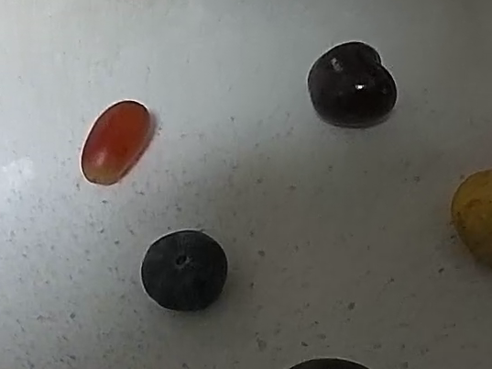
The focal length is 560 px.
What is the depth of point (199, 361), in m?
0.140
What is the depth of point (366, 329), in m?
0.147
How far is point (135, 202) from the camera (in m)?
0.164
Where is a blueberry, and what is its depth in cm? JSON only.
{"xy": [184, 270], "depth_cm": 14.0}
